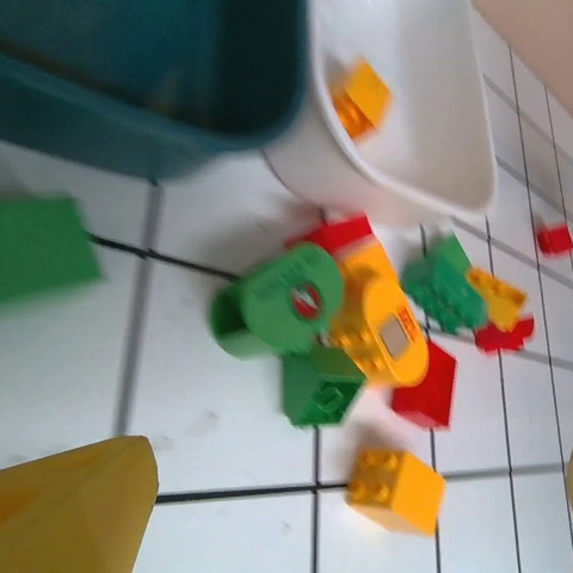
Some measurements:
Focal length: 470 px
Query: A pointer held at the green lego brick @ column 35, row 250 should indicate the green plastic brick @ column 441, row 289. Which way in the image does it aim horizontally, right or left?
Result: right
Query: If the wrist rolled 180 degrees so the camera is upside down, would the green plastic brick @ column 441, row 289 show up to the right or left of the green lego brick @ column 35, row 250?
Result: left
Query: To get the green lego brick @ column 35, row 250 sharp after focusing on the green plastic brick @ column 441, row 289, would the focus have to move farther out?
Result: no
